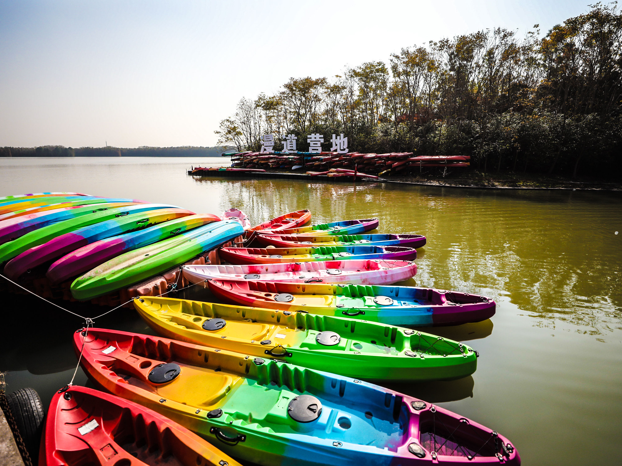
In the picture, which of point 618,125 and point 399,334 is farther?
point 618,125

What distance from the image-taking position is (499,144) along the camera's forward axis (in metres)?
28.9

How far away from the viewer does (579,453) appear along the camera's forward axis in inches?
145

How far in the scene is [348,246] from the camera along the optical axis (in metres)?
9.90

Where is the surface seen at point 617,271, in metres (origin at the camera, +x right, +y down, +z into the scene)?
(9.68, 1.23, 9.11)

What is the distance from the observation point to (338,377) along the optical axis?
401cm

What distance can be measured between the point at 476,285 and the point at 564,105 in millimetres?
29776

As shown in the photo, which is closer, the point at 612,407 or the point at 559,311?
the point at 612,407

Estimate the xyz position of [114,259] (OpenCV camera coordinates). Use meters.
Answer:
(-4.57, 0.61, 7.22)

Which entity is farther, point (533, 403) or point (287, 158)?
point (287, 158)

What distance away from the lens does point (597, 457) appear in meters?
3.61

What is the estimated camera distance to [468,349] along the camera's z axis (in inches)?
182

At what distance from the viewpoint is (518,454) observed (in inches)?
127

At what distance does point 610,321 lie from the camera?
6.56m

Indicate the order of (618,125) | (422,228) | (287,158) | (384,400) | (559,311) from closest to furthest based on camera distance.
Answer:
1. (384,400)
2. (559,311)
3. (422,228)
4. (618,125)
5. (287,158)

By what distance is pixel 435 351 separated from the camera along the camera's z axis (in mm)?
4735

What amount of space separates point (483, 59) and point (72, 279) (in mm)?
40119

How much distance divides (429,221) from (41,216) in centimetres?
1543

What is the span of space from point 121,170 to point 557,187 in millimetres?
62702

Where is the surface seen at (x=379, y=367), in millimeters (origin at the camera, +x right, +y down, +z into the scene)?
(1045, 2016, 4487)

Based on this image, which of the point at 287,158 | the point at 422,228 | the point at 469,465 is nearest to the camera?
the point at 469,465

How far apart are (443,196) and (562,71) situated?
20522 mm

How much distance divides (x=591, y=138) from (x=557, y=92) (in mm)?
8480
